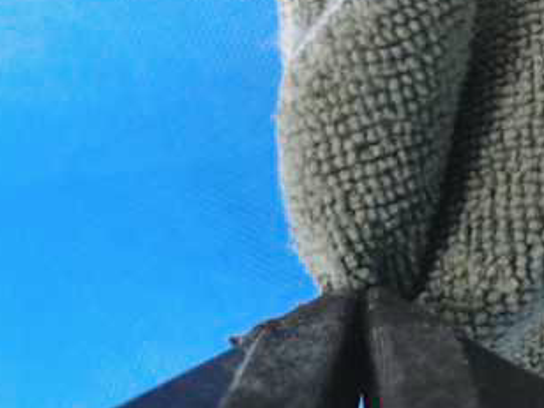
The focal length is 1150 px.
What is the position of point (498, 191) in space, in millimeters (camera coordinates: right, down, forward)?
(33, -2, 167)

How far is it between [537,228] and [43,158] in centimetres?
10.4

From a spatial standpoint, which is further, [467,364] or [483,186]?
[483,186]

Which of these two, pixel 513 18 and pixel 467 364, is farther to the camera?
pixel 513 18

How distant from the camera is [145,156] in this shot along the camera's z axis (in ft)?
0.710

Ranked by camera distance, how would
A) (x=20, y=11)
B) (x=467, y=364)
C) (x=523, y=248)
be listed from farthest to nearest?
1. (x=20, y=11)
2. (x=523, y=248)
3. (x=467, y=364)

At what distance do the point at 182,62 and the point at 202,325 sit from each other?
0.158 ft

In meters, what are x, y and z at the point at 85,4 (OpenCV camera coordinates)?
(-0.034, -0.037, 0.220)

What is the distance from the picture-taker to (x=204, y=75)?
8.26 inches

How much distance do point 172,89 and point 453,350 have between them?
0.366 feet

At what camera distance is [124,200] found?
21.9 centimetres

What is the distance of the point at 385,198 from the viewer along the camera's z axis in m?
0.161

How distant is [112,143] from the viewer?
0.720 ft

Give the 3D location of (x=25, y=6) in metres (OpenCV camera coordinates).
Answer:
(-0.047, -0.037, 0.226)

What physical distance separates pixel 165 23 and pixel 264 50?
0.068 feet

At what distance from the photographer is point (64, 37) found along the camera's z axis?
22.3cm

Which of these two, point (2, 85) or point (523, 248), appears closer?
point (523, 248)

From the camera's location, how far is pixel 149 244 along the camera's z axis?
0.714 ft

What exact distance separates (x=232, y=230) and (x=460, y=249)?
5.5 cm

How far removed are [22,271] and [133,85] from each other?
45 mm

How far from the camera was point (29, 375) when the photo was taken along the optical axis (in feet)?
0.762

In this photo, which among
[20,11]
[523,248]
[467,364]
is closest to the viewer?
[467,364]

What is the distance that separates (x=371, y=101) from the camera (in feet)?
0.525
